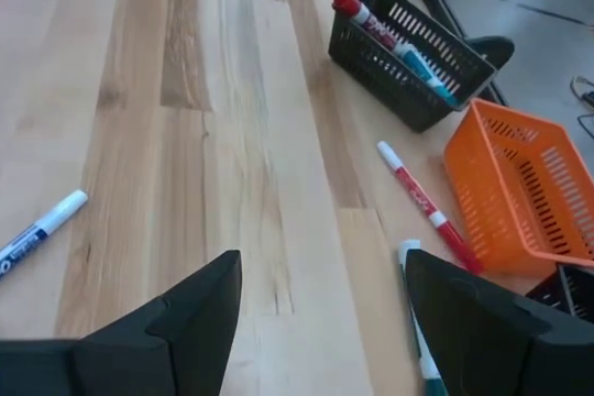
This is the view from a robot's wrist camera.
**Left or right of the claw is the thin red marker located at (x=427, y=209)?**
Looks like right.

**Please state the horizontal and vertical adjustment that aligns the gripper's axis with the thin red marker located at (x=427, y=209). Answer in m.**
The alignment correction needed for the thin red marker located at (x=427, y=209) in the tool frame is 0.105 metres right and 0.057 metres down.

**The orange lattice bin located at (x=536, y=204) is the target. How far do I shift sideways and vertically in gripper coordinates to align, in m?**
It's 0.229 metres right and 0.069 metres down in the gripper's frame.

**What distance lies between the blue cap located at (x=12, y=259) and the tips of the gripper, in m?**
Around 0.172 metres, I'd say.

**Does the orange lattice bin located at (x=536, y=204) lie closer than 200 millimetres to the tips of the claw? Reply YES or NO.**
NO

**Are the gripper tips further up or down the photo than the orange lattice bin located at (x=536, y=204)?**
In the photo, the gripper tips appear further down.

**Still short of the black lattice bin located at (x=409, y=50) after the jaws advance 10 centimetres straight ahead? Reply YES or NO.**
YES

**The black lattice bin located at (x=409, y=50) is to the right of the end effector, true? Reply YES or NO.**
YES

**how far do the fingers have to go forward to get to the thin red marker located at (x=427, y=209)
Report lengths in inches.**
Close to 7.2 inches.

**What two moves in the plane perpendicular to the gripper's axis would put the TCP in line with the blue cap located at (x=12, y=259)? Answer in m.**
Aligning the claw with the blue cap located at (x=12, y=259) in the tool frame takes 0.155 metres left and 0.038 metres down.

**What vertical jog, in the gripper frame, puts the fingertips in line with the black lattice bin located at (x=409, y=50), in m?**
The up/down offset of the black lattice bin located at (x=409, y=50) from the tool axis, in the end effector's frame, is 0.072 metres up.

